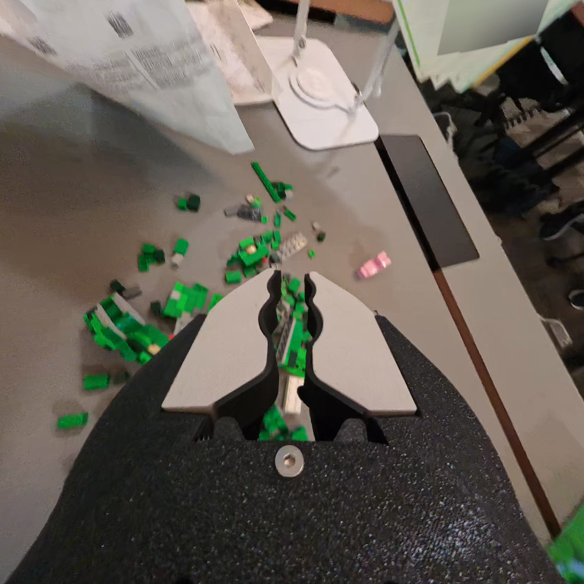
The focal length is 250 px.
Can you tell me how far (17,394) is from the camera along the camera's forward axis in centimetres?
19.6

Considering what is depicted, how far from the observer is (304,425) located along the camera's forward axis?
250 mm

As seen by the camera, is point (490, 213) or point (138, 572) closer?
point (138, 572)

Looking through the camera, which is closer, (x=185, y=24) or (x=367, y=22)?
(x=185, y=24)

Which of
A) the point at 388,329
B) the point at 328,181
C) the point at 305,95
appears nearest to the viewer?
the point at 388,329

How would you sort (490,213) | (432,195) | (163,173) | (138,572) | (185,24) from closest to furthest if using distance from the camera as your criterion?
1. (138,572)
2. (185,24)
3. (163,173)
4. (432,195)
5. (490,213)

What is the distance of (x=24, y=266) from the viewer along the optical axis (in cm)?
22.2

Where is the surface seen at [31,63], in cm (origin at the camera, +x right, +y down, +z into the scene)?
(-29.9, -26.2, 28.2)

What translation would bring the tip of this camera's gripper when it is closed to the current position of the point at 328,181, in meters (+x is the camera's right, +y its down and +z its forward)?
(0.054, -0.153, 0.217)

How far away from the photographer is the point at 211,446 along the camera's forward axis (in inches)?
2.02

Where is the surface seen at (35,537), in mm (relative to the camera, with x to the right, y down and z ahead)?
(-184, 176, 175)

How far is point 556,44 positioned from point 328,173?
1.587 m

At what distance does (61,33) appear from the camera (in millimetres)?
167

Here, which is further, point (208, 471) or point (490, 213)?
point (490, 213)

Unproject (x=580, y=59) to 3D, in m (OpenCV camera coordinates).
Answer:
(1.184, -0.956, 1.007)

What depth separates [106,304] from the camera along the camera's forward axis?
0.219 m

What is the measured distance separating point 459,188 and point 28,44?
22.14 inches

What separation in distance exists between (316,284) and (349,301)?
0.72 inches

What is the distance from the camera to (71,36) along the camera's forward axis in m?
0.169

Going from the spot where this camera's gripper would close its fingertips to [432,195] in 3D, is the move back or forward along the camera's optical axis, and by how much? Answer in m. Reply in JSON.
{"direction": "forward", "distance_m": 0.274}

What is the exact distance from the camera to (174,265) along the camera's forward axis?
0.261m

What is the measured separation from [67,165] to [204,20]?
1.061 ft

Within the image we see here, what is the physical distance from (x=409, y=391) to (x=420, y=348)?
28.9 cm

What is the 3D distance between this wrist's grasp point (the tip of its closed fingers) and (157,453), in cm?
10.5

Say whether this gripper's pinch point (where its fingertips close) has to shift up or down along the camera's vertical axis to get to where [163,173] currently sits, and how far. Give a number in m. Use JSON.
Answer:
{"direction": "up", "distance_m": 0.129}

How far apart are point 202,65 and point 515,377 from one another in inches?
20.23

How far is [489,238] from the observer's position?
426mm
